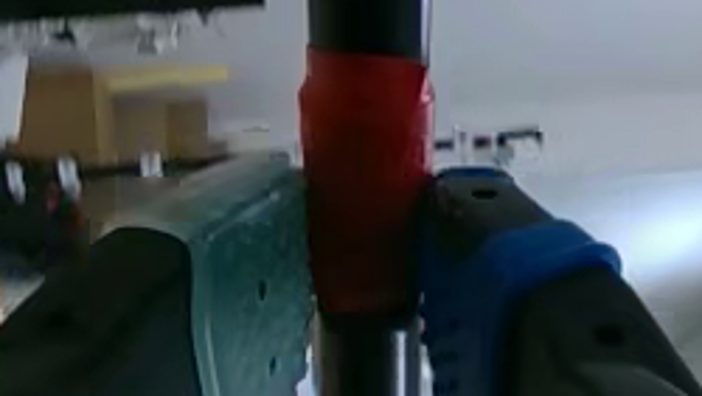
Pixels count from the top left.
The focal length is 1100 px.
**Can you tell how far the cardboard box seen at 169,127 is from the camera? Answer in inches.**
100.5 inches

